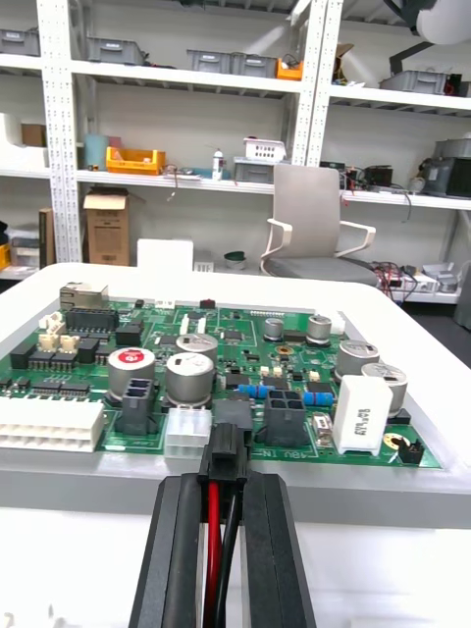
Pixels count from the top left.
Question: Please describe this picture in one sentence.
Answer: A black gripper holds a connector with red and black wires in front of a green circuit board on a white table, with a grey chair and white storage shelves behind it.

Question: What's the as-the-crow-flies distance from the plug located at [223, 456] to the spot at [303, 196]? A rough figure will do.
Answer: About 2.2 meters

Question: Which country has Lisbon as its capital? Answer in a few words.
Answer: Portugal

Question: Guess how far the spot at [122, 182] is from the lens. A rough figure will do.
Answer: About 2.3 meters

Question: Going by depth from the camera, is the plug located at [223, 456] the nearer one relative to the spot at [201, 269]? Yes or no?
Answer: Yes

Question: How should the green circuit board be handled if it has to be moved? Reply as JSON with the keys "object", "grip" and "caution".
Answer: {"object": "green circuit board", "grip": "hold it by its edges", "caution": "make sure the power is off, and avoid static and pressing on the components"}

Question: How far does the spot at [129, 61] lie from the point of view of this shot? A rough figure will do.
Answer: About 2.1 meters

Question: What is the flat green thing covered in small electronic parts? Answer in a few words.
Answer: A circuit board

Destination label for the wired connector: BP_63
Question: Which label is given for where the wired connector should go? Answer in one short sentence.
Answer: The wired connector should go to BP_63.

